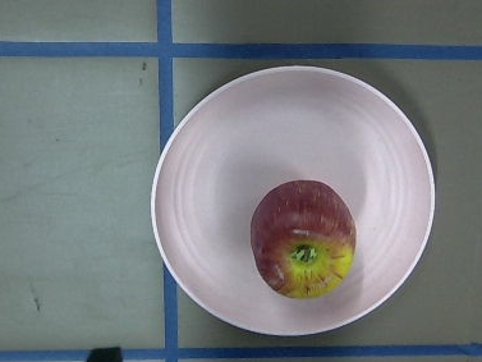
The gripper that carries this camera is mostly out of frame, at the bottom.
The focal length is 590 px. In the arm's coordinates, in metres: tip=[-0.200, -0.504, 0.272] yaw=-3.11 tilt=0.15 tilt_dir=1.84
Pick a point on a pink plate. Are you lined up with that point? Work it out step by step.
Pink plate: pixel (280, 124)
Going straight down, the gripper lands at: (258, 132)
Offset right in the image: about 0.016 m
Offset up in the image: about 0.005 m
Image right, in the arm's axes = (cos(yaw), sin(yaw)) = (cos(-3.11), sin(-3.11)) = (-1.000, -0.032)
Image up, in the arm's axes = (-sin(yaw), cos(yaw)) = (0.032, -1.000)
Move = offset right * image right + offset up * image up = 0.016 * (-1.000, -0.032) + 0.005 * (0.032, -1.000) = (-0.016, -0.006) m
New position = tip + move = (-0.200, -0.504) + (-0.016, -0.006) = (-0.216, -0.510) m
Distance to move = sqrt((-0.016)^2 + (-0.006)^2) = 0.017 m
Lined up (within 0.02 m)? 0.017 < 0.02, so yes
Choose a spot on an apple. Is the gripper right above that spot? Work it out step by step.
Apple: pixel (303, 227)
Going straight down, the gripper lands at: (258, 132)
Offset right in the image: about 0.026 m
Offset up in the image: about -0.046 m
Image right, in the arm's axes = (cos(yaw), sin(yaw)) = (cos(-3.11), sin(-3.11)) = (-1.000, -0.032)
Image up, in the arm's axes = (-sin(yaw), cos(yaw)) = (0.032, -1.000)
Move = offset right * image right + offset up * image up = 0.026 * (-1.000, -0.032) + (-0.046) * (0.032, -1.000) = (-0.027, 0.045) m
New position = tip + move = (-0.200, -0.504) + (-0.027, 0.045) = (-0.227, -0.459) m
Distance to move = sqrt((-0.027)^2 + 0.045^2) = 0.052 m
Lined up (within 0.02 m)? 0.052 >= 0.02, so no
